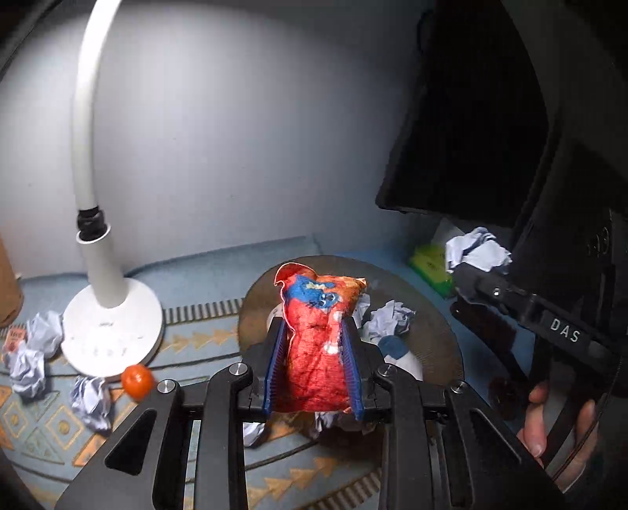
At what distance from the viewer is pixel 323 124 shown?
0.314 m

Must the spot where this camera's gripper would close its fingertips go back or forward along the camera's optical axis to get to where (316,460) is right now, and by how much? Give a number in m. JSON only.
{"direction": "forward", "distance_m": 0.048}

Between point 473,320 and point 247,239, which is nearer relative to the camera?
point 247,239

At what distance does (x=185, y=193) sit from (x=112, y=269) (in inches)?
5.44

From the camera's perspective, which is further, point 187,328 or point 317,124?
point 317,124

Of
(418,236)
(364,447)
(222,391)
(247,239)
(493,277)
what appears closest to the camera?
(222,391)

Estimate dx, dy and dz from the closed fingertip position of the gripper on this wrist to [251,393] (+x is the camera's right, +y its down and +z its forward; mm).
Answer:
(-19, 8, -62)

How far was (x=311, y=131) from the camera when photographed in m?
0.313

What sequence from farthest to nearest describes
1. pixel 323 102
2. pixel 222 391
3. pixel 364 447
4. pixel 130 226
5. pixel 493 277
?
pixel 323 102 → pixel 130 226 → pixel 364 447 → pixel 493 277 → pixel 222 391

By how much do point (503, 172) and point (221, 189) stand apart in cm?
59.5

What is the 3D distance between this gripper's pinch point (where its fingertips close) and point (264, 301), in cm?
13.9

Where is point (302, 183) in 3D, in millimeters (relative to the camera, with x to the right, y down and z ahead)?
(-14, -122, 361)

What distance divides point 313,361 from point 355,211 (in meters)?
0.389

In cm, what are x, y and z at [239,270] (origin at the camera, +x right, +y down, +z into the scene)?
(-11.4, 1.4, 36.9)

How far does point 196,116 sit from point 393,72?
0.317 metres

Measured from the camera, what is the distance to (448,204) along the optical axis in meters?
0.383

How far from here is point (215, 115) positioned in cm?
23.9

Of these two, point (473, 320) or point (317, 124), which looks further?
point (473, 320)

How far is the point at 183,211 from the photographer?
0.294 metres

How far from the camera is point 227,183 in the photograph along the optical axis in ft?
0.998

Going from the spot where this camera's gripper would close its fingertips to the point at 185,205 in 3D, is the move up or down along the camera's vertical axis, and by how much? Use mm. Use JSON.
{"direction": "up", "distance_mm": 111}

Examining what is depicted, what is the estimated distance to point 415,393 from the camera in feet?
0.205

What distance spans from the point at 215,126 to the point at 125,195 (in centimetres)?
14.7

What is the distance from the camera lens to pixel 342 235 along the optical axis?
477 millimetres

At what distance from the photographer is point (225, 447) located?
42mm

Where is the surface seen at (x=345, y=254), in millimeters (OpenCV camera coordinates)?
(73, -16, 514)

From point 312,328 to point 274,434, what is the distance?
0.165 metres
